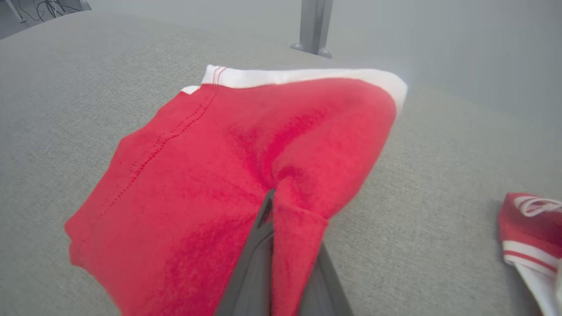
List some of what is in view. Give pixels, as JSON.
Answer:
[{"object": "red cloth", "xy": [211, 175]}]

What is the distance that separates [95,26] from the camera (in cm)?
39.7

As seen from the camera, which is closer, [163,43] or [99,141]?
[99,141]

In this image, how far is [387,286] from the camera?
12.8 cm

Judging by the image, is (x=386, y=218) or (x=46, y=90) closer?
(x=386, y=218)

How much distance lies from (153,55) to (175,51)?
31mm

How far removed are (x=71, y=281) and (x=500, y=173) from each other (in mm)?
343

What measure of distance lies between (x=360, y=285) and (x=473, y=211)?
0.11 m

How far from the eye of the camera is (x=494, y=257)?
138mm

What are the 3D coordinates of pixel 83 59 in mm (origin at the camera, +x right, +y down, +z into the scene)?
(-285, -143, 301)

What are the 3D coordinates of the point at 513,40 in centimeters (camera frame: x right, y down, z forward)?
(40.9, -20.4, 34.6)

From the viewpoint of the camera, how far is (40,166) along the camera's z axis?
0.589 feet

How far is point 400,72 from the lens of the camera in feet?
1.58

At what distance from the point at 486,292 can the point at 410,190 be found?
7.7 centimetres

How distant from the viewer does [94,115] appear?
21.7 cm

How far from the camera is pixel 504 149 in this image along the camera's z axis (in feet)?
0.68

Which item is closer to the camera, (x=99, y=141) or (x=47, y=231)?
(x=47, y=231)

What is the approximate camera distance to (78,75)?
27.1 centimetres
